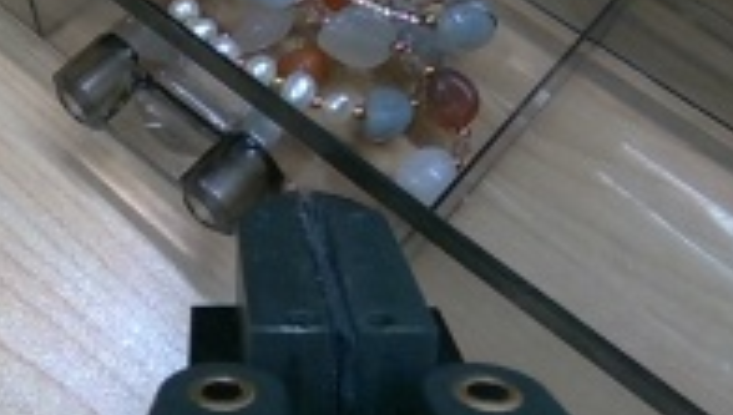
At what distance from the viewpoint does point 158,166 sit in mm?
116

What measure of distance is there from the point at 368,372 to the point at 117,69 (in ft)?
0.192

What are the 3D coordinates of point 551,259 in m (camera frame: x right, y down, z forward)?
(0.028, 0.008, 0.131)

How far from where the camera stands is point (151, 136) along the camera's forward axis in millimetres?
116

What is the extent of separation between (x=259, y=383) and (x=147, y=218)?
0.185 feet

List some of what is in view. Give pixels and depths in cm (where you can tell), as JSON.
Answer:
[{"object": "bead bracelet", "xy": [323, 24]}, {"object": "drawer handle", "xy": [166, 125], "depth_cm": 11.4}]

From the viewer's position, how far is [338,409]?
7.6cm

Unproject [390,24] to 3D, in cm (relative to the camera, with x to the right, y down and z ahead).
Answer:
(0.4, -3.1, 14.2)

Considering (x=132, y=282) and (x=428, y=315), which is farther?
(x=132, y=282)

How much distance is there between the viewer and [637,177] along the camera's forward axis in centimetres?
14.2

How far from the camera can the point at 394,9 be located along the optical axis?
5.75 inches

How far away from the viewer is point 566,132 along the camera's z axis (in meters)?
0.144

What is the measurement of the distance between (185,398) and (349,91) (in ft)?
0.239

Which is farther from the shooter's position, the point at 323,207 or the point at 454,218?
the point at 454,218

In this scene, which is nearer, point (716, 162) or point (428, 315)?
point (428, 315)

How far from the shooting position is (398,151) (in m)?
0.131

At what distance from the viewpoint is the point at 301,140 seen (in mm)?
99

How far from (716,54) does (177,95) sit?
0.101m
